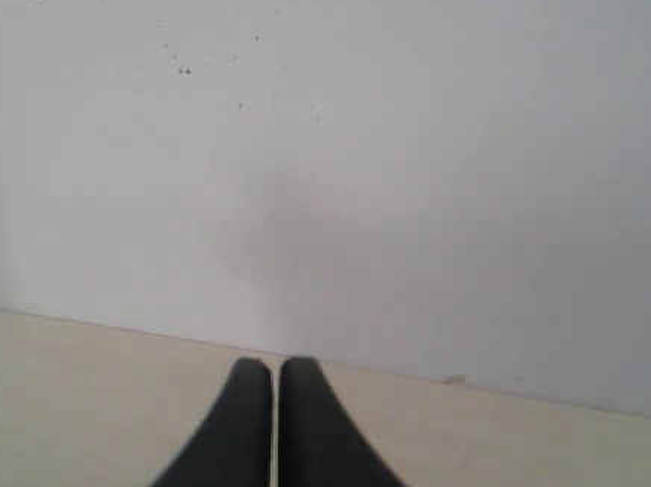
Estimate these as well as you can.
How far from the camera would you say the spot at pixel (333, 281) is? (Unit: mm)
746 mm
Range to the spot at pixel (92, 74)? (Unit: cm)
78 cm
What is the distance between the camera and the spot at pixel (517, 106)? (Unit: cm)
62 cm
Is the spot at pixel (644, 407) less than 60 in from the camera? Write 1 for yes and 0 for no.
1
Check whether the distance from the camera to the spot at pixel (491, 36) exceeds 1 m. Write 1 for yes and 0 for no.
0
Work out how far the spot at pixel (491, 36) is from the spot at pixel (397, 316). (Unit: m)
0.28 m
